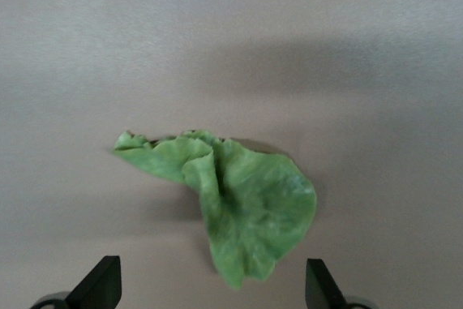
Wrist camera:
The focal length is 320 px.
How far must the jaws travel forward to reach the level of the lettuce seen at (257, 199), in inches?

2.4 in.

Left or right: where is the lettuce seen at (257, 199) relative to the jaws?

right

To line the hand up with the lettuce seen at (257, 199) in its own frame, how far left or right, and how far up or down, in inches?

Right by 1.1 in; up by 1.0 in.

